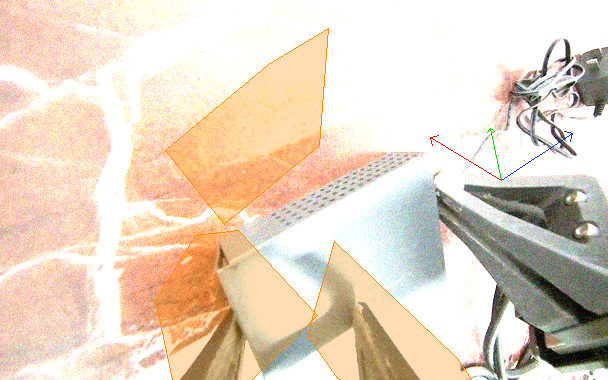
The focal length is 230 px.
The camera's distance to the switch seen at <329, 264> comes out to 8.9 cm.
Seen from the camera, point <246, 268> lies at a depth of 7.6 cm.
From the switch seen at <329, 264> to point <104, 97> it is 9.1 cm.
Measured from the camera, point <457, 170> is 16.6 cm away.
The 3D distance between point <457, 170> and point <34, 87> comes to 21.1 cm.
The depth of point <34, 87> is 6.4 cm.
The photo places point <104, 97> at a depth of 7.1 cm.
